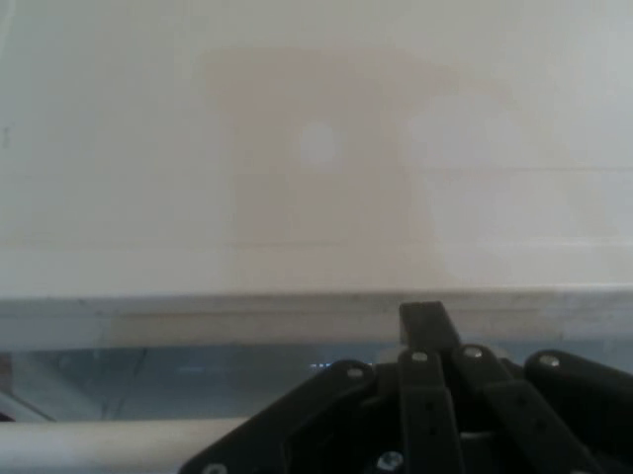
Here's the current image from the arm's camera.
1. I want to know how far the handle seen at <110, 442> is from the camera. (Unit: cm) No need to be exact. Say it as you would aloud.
twenty-one centimetres
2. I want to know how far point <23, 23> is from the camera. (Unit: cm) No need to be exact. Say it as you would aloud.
twenty-eight centimetres
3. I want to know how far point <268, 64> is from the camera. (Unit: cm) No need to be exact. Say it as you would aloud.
twenty-eight centimetres
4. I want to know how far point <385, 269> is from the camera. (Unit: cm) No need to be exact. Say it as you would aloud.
twenty-three centimetres
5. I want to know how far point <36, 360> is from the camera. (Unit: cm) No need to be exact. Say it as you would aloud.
twenty-nine centimetres
